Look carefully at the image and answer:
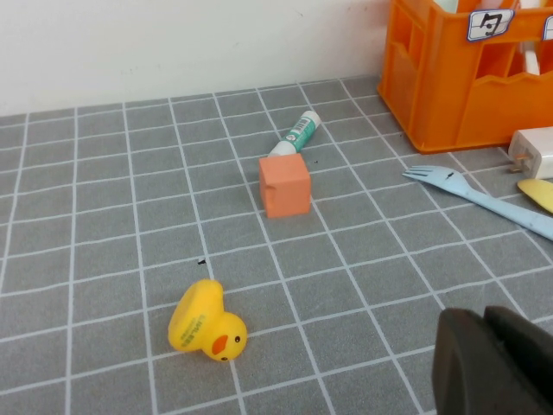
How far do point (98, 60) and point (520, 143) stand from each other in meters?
0.43

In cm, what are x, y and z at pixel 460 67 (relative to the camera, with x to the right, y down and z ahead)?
(15.7, -12.4, 44.1)

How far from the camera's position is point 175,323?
12.54 inches

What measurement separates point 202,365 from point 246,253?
0.10m

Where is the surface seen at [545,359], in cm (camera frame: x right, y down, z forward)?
(4.5, 2.4, 8.8)

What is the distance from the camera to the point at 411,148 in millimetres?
510

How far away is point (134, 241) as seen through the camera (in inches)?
16.42

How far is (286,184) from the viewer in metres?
0.41

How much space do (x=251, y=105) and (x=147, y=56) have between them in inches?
4.87

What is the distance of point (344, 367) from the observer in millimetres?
327

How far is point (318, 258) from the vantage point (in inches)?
15.70

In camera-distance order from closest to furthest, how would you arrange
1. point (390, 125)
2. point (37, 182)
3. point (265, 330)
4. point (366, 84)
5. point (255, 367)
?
point (255, 367) < point (265, 330) < point (37, 182) < point (390, 125) < point (366, 84)

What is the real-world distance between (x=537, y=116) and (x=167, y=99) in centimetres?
38.2

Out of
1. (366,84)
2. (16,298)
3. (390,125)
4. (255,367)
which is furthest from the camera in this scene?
(366,84)

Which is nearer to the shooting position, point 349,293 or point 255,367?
point 255,367

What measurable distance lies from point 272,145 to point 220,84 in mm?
136

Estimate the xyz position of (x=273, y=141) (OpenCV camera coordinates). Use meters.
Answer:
(0.000, -0.073, 0.524)

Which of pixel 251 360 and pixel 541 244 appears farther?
pixel 541 244

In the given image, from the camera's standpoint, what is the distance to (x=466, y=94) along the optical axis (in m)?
0.46

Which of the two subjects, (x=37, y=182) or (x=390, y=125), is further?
(x=390, y=125)

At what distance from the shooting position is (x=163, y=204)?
0.45m

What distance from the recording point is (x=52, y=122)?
562 mm

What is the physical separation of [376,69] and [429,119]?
0.605 ft
